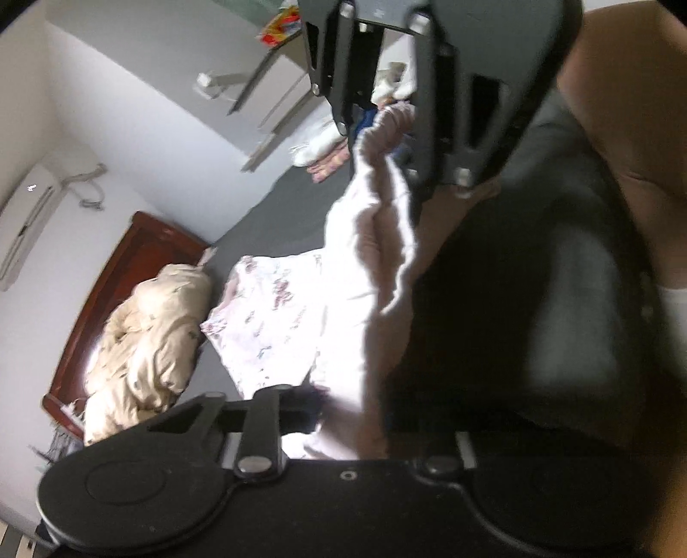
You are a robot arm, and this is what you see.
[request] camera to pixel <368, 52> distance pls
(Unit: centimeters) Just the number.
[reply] 11.6
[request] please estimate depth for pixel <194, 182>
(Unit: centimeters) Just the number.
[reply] 140.4
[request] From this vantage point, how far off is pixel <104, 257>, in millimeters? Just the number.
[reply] 1643
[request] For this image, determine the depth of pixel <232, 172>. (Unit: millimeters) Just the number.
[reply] 1228
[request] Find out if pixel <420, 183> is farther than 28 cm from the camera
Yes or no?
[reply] no
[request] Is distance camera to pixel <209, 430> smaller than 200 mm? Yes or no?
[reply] yes
